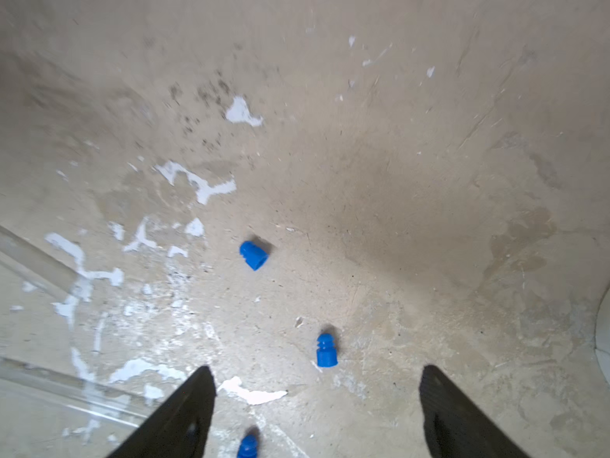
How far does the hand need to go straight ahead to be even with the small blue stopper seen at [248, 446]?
I'd say 47 millimetres.

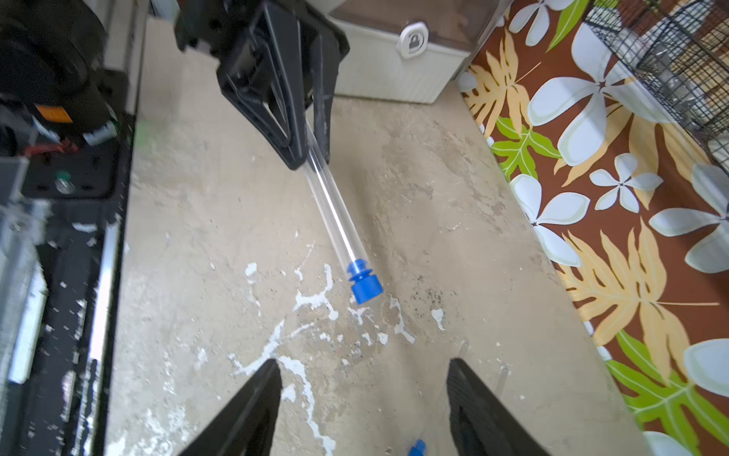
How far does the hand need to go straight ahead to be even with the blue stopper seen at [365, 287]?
I'd say 41 millimetres.

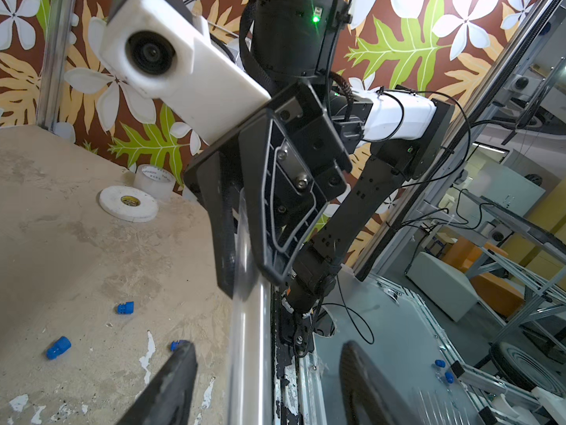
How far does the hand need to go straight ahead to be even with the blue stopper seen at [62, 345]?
I'd say 146 millimetres.

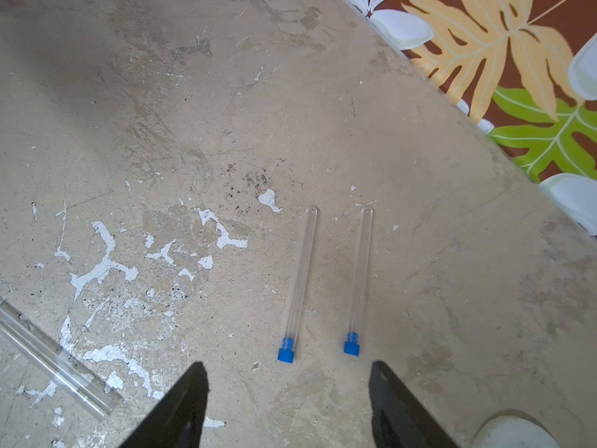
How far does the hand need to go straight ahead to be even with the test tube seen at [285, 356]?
I'd say 114 millimetres.

